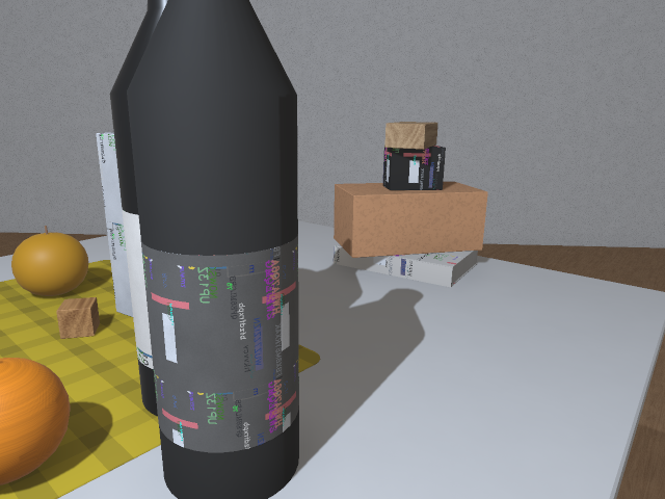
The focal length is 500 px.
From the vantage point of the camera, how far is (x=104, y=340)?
0.493m

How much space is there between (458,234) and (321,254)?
0.216 m

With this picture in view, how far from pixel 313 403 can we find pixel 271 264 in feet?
0.576

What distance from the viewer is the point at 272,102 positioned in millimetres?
241

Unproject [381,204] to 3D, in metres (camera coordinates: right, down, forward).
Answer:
(0.066, -0.061, 0.665)

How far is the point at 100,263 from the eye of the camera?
728 mm

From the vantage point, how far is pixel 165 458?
0.298 meters

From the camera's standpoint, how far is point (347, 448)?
343 mm

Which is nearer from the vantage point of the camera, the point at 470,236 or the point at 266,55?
the point at 266,55

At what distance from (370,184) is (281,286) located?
0.498 meters

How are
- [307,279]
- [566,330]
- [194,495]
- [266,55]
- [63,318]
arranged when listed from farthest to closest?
[307,279] → [566,330] → [63,318] → [194,495] → [266,55]

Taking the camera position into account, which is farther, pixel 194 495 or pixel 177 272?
pixel 194 495

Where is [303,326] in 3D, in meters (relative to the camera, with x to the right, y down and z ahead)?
(-0.030, 0.083, 0.530)

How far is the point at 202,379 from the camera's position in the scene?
26.5 centimetres

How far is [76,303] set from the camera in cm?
50.5

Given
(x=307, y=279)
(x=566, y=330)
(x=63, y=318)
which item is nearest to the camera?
(x=63, y=318)

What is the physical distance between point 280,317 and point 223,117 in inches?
4.34

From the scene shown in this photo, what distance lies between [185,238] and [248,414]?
0.344ft

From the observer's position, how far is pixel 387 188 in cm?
71.1

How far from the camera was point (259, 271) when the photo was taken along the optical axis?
0.257m

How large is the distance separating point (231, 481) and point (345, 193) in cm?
46.4

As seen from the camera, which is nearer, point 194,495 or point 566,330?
point 194,495

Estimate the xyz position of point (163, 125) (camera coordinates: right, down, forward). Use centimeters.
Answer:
(-7.9, -5.8, 23.1)
